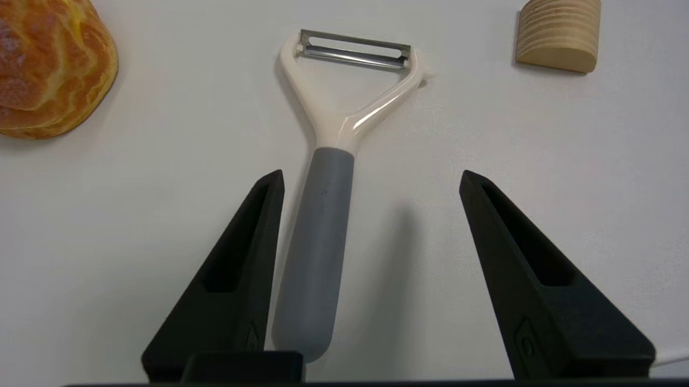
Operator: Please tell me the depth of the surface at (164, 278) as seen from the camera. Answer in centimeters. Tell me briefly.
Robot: The surface at (164, 278) lies at roughly 15.4 cm from the camera.
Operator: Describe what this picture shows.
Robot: A peeler with a grey handle lies on a white surface between two black gripper fingers, with part of a golden-brown bun at the top left and a tan, wood-like piece at the top right.
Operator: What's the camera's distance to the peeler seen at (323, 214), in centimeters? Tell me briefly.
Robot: In camera coordinates, the peeler seen at (323, 214) has a depth of 14.0 cm.
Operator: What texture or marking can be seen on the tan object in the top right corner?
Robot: It has a row of parallel ridges or grooves running across it.
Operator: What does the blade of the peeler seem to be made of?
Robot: Shiny metal
